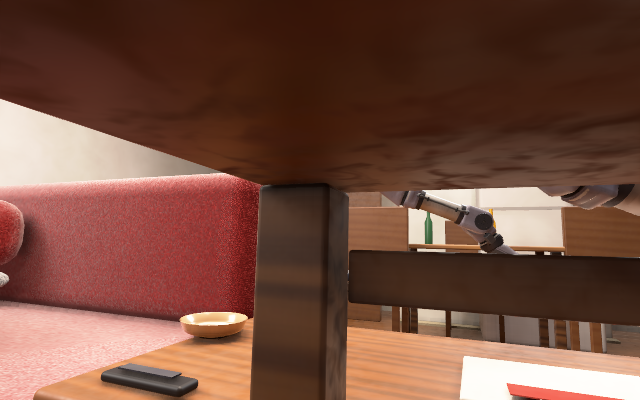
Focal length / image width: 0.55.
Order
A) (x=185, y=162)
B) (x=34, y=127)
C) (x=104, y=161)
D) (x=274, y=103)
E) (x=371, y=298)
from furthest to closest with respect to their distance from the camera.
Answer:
(x=185, y=162) → (x=104, y=161) → (x=34, y=127) → (x=371, y=298) → (x=274, y=103)

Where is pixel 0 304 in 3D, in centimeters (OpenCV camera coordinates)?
(-150.1, 49.1, 170.2)

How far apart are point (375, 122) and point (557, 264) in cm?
17.0

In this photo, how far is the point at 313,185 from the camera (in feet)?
0.895

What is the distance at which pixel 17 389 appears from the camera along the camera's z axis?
0.745 meters

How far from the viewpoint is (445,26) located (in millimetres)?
79

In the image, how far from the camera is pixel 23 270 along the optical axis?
5.647ft

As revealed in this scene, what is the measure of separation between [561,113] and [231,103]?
115 millimetres

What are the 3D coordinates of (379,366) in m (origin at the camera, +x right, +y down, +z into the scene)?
(0.125, 0.350, 0.762)

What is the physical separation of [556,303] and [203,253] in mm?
1294

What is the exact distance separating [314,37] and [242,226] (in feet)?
4.247

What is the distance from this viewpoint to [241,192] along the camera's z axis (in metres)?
1.357

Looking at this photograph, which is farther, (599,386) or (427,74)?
(599,386)

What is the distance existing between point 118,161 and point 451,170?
12.689 ft

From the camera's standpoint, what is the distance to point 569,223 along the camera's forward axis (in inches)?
80.48

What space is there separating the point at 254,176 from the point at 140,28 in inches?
6.95

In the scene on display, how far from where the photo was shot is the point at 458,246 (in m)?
2.239

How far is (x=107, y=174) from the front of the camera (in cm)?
338.4

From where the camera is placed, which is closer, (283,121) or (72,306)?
(283,121)

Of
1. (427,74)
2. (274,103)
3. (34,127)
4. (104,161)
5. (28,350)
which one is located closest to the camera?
(427,74)

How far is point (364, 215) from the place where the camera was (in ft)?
7.699

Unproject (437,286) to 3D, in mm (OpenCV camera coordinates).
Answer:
(81, 60, 251)

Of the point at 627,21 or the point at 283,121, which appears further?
the point at 283,121
